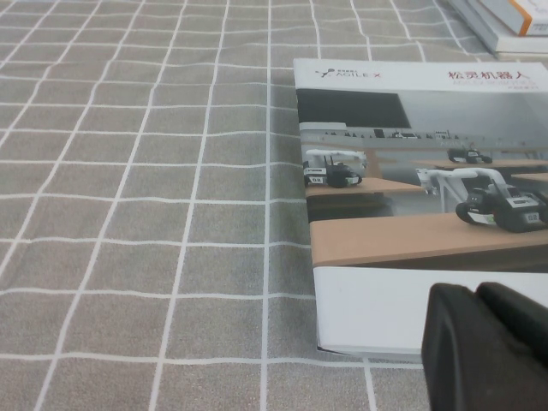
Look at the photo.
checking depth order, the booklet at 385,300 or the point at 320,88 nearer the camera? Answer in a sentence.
Comparing how far the booklet at 385,300 and the point at 320,88 are from the camera, the nearer is the booklet at 385,300.

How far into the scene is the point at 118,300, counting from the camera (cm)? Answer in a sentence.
From the viewpoint of this photo, the point at 118,300 is 27.2 cm away.

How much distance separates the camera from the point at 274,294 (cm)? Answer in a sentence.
The estimated depth of the point at 274,294 from the camera is 27.0 cm.

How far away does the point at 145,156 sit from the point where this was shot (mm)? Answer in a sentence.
In camera coordinates, the point at 145,156 has a depth of 367 mm.

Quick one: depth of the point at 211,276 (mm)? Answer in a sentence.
Looking through the camera, the point at 211,276 is about 280 mm away.

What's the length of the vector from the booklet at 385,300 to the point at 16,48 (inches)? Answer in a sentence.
As the crow flies, the booklet at 385,300 to the point at 16,48 is 17.7 in.

